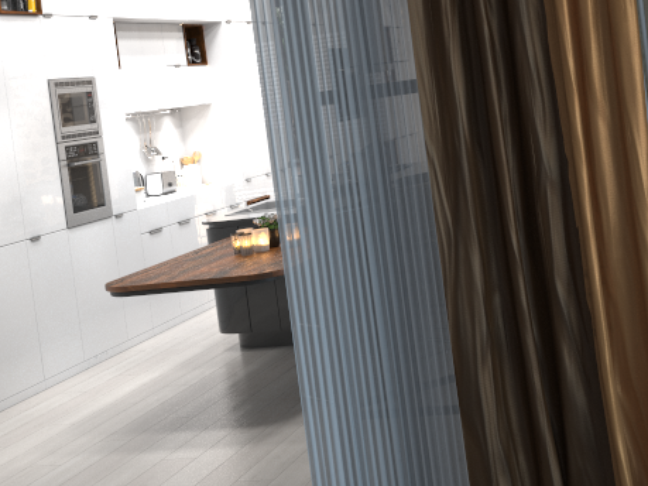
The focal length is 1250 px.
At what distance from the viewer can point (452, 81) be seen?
347cm

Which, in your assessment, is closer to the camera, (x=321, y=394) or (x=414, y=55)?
(x=414, y=55)

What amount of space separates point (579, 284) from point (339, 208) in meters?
0.75

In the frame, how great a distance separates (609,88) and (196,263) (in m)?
3.91

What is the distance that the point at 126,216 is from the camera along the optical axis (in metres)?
9.32

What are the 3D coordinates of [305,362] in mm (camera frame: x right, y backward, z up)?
(-52, -3883, -357)

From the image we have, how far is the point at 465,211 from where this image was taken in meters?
3.50

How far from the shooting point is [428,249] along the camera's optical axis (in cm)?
371

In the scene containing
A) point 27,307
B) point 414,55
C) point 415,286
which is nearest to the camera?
point 414,55

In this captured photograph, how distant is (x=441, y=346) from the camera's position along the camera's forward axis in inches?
147

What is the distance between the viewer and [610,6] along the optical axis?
11.0 ft

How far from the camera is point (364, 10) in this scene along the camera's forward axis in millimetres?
3638

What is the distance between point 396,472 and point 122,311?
5.58 m

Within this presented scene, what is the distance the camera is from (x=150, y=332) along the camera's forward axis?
9.54 m

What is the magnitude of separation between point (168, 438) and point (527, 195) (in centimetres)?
349

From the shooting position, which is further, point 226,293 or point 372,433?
point 226,293

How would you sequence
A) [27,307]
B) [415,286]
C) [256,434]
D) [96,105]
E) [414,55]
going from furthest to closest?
[96,105] > [27,307] > [256,434] > [415,286] > [414,55]

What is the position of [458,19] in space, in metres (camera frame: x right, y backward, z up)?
(0.38, -3.47, 0.63)

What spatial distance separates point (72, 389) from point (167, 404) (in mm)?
1058

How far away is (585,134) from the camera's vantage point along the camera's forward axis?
3452 mm

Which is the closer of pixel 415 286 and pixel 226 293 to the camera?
pixel 415 286

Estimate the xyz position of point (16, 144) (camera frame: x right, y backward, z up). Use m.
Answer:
(-1.94, -8.07, 0.63)

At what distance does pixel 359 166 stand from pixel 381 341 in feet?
1.72
